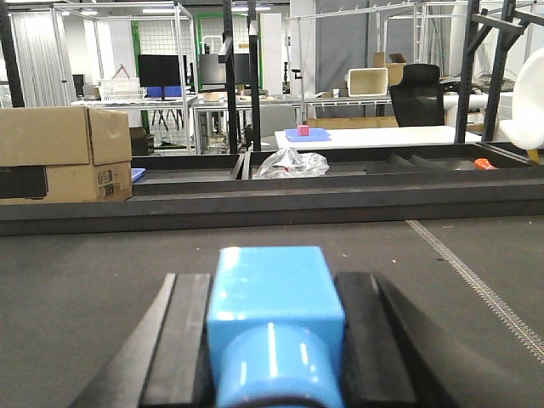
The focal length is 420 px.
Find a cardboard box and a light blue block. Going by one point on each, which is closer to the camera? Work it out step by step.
Cardboard box: at (63, 155), depth: about 94.4 cm
Light blue block: at (276, 319), depth: about 8.7 cm
Comparison: 8.7 < 94.4
Closer to the camera: light blue block
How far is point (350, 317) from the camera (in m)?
0.09
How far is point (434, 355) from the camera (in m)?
0.08
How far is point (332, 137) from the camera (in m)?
2.28
